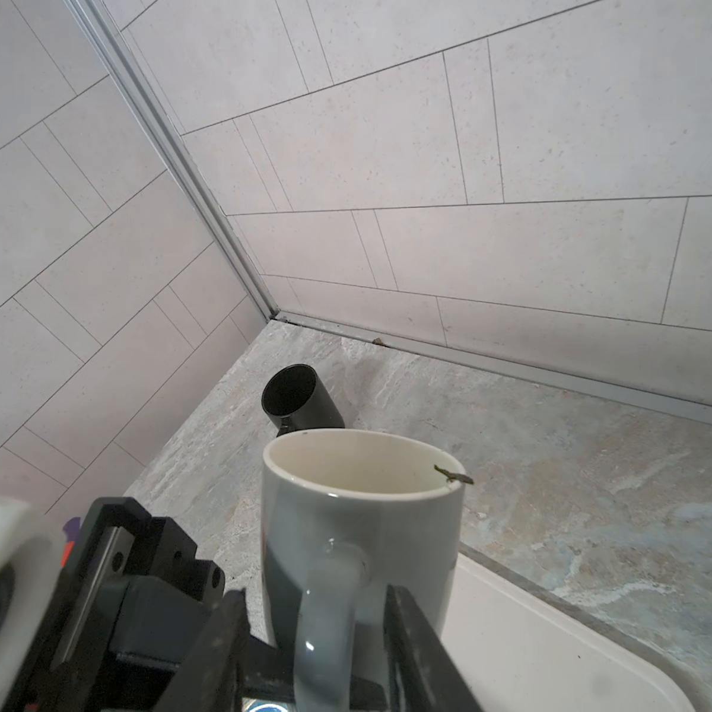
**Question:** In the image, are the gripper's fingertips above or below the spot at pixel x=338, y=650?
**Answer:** Above.

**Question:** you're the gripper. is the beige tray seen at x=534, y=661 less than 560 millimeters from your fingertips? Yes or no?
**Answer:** Yes.

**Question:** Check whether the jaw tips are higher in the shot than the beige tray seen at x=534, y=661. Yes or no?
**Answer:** Yes.

